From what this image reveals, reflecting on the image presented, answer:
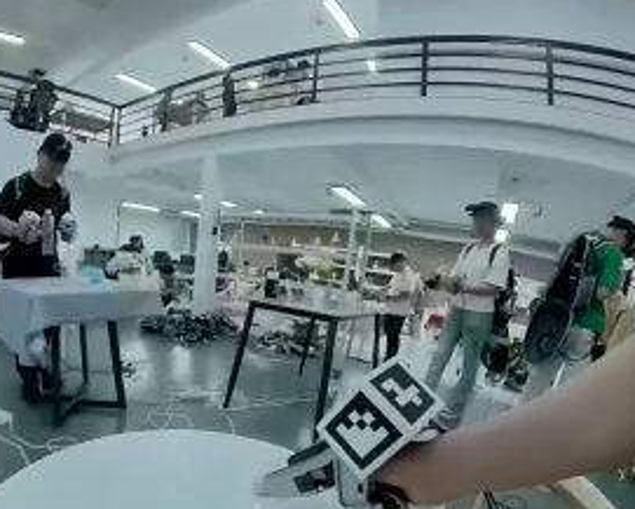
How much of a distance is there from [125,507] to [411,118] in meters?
4.554

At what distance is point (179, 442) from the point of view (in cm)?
45.3

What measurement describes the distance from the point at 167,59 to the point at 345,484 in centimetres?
983.0

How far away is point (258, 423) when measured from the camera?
200.2cm

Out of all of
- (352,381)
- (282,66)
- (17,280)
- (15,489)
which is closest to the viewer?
(15,489)

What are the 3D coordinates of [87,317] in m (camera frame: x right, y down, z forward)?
(-1.106, 0.250, 1.490)

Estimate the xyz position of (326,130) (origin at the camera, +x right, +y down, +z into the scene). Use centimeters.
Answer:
(14.1, -154.2, 465.7)

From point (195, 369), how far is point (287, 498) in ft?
9.117

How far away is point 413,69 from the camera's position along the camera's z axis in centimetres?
448.0

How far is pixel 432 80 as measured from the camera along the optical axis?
4.502 m

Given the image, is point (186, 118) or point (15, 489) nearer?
point (15, 489)

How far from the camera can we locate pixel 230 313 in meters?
5.264

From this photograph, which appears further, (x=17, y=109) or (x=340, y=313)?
(x=17, y=109)

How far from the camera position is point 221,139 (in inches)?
207.81

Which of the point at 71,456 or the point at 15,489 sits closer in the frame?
the point at 15,489

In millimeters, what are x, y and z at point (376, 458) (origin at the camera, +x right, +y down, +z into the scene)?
(57, 166, 269)

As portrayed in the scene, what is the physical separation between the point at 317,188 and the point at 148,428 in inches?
210.26

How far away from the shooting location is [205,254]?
5144 mm

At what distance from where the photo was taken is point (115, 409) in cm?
180.4

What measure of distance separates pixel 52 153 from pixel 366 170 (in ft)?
14.385

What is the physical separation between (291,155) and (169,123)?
2588 mm

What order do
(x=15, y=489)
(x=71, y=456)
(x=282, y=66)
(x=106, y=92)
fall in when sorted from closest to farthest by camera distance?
(x=15, y=489), (x=71, y=456), (x=282, y=66), (x=106, y=92)

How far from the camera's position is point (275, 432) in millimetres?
1918
